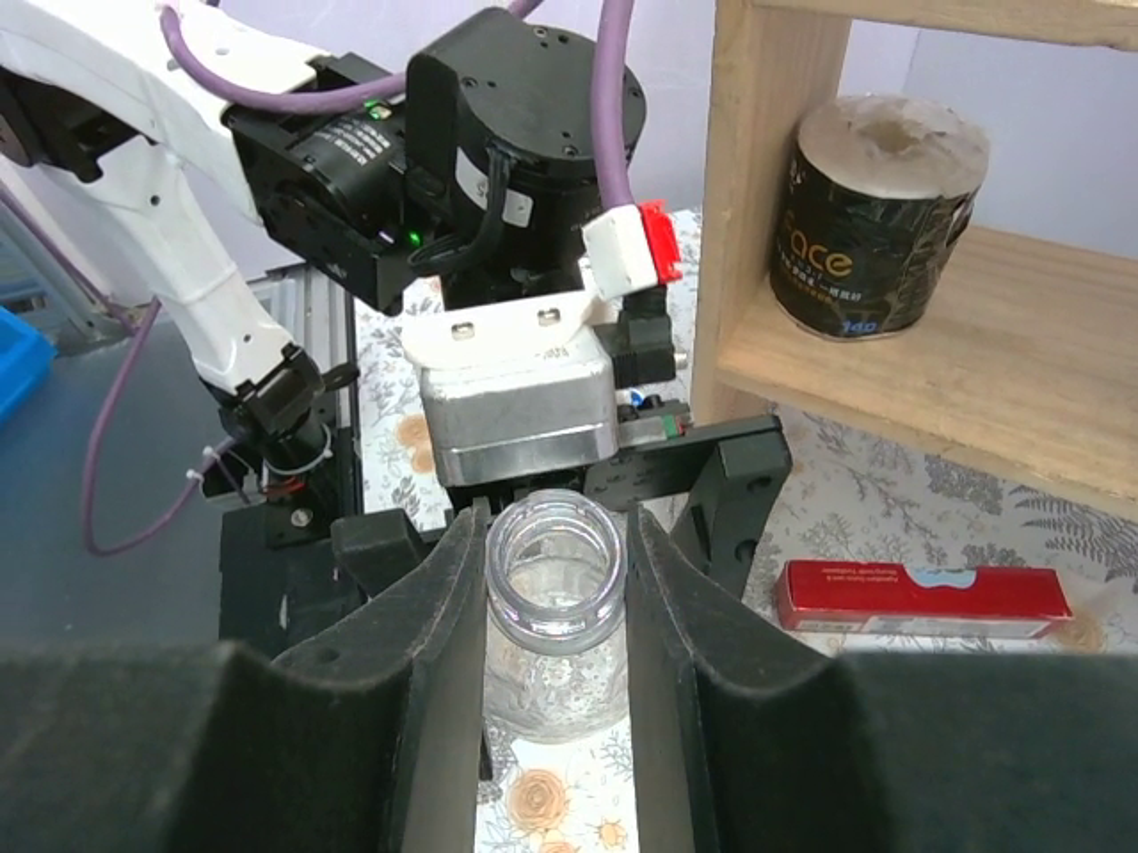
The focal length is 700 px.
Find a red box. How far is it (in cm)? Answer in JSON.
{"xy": [1009, 603], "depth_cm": 48.1}
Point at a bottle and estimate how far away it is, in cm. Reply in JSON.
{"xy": [555, 550], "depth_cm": 15.1}
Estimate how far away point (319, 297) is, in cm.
83.8
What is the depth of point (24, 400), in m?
0.77
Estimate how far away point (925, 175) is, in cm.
34.6
